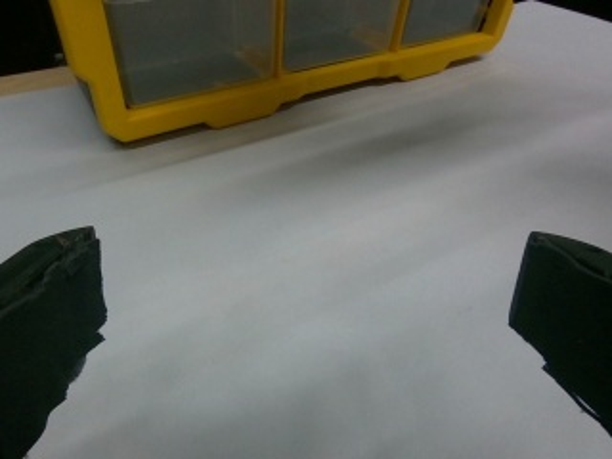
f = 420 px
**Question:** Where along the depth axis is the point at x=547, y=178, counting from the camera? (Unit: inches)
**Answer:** around 11.6 in

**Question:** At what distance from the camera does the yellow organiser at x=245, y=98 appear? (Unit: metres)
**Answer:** around 0.304 m

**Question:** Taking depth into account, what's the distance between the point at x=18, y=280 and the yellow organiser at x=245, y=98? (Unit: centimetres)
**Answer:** around 26.6 cm

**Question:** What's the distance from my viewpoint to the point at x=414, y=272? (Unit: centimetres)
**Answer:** around 22.0 cm

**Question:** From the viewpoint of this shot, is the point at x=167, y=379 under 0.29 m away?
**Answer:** yep

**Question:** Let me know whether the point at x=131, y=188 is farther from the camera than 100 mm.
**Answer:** yep

